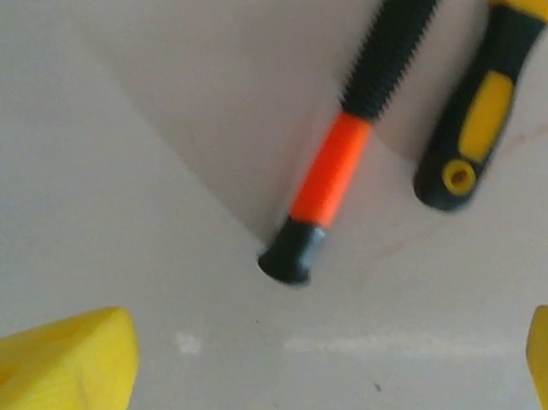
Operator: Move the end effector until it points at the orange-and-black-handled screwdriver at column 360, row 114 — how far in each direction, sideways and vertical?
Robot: Jog 0.3 inches right and 1.0 inches up.
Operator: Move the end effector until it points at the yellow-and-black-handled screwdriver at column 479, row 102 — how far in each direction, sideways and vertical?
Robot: Jog 1.5 inches right and 1.1 inches up.
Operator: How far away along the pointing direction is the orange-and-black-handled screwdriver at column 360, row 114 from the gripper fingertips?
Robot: Looks like 1.9 inches.
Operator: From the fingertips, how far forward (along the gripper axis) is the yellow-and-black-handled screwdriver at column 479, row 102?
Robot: 1.9 inches along the approach axis.
